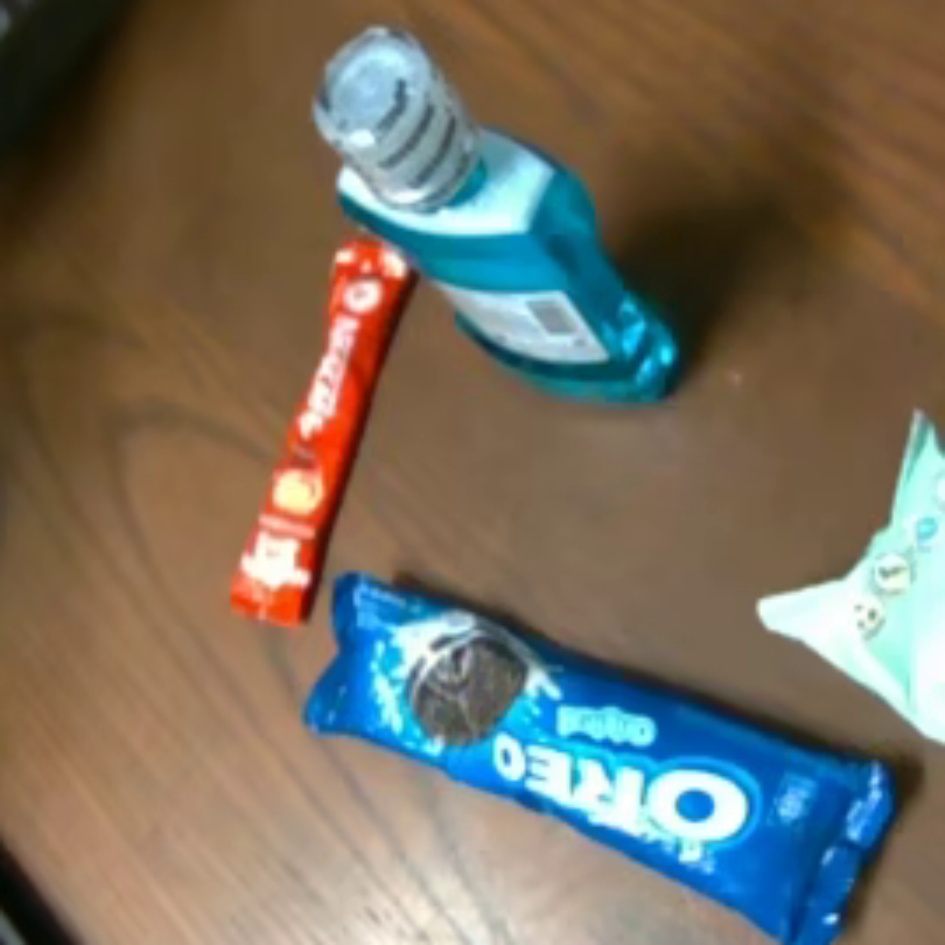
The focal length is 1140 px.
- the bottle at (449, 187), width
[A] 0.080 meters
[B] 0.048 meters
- B
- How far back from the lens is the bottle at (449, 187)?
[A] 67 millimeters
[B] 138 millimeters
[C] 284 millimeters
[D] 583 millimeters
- C
